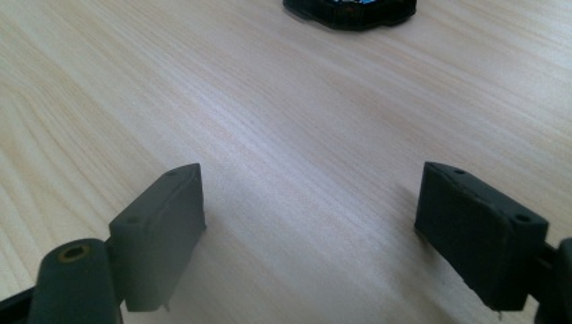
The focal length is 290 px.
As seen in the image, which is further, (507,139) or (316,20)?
(316,20)

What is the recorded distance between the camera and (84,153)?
118 millimetres

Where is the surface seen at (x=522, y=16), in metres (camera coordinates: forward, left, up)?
(0.147, -0.120, 0.073)

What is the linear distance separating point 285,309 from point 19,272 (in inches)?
3.56

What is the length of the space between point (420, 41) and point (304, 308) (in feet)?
0.427

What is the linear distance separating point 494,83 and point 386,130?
0.186 feet

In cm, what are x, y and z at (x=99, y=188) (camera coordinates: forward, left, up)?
(11.1, 7.1, -1.0)

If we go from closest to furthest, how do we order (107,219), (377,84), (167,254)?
(167,254) → (107,219) → (377,84)

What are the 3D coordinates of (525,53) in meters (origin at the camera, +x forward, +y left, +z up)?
(0.136, -0.112, 0.051)

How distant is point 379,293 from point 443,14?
0.140 m

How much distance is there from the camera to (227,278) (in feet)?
0.314

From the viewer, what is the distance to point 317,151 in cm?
11.6

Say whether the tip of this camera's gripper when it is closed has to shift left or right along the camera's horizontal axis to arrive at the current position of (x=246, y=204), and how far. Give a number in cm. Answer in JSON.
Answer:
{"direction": "left", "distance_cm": 2.3}

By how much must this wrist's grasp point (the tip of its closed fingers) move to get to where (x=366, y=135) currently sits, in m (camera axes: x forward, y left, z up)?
(0.006, -0.024, 0.017)

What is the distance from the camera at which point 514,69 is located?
5.20 inches

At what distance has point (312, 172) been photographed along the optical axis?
0.112 m

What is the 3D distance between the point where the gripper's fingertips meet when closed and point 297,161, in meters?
0.008

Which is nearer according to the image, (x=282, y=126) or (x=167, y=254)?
(x=167, y=254)

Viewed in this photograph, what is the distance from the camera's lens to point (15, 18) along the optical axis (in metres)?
0.157

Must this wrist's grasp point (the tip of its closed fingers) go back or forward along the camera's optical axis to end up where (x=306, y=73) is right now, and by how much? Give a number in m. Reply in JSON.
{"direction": "forward", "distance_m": 0.021}

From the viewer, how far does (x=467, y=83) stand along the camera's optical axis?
0.129 meters

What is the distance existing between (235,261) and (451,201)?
0.068 metres

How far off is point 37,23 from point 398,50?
0.613 ft

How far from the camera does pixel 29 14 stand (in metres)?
0.158

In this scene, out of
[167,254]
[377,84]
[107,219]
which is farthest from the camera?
[377,84]

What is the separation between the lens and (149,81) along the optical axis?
13.4cm

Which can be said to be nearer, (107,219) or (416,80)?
(107,219)
